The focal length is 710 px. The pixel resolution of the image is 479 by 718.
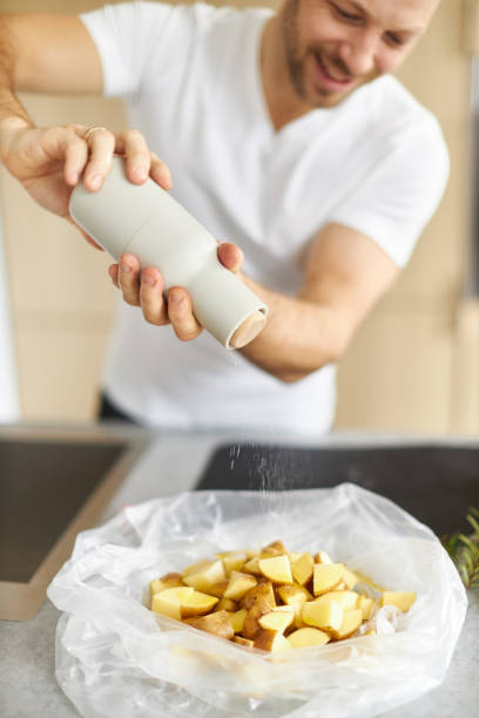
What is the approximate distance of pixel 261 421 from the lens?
1.18 meters

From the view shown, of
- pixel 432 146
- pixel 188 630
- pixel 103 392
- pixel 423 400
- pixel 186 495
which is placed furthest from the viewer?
pixel 423 400

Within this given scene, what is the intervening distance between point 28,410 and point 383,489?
1482 mm

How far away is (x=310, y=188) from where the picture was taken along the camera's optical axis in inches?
38.7

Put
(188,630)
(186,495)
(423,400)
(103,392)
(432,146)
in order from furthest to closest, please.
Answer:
(423,400) → (103,392) → (432,146) → (186,495) → (188,630)

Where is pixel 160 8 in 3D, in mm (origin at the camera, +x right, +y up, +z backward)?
(-110, 486, -979)

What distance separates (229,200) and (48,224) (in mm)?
941

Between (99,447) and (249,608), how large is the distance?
514 millimetres

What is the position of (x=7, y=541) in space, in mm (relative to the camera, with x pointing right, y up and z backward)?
(-281, -221, -855)

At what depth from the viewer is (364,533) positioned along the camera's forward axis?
68 cm

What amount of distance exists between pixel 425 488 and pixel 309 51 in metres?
0.54

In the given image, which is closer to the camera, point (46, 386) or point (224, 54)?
point (224, 54)

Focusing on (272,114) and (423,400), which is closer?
(272,114)

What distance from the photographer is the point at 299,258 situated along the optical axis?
3.41 ft

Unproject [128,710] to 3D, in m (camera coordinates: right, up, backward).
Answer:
(-0.08, -0.25, -0.51)

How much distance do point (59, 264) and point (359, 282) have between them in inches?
45.1

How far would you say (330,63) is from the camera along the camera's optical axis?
83cm

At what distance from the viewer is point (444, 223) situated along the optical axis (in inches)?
64.7

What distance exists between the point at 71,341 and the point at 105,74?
43.4 inches

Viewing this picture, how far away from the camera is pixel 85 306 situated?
192 centimetres

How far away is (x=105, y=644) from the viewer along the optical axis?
0.55m

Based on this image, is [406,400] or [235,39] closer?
[235,39]

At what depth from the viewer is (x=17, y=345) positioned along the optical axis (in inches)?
78.6
